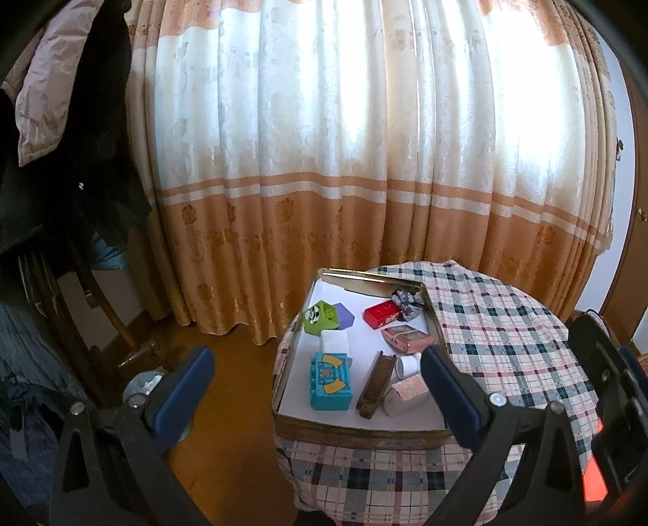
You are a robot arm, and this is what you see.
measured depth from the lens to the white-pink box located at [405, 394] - 0.222 metres
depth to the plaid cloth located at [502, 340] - 0.337 metres
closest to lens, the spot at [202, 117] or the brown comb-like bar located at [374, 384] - the brown comb-like bar located at [374, 384]
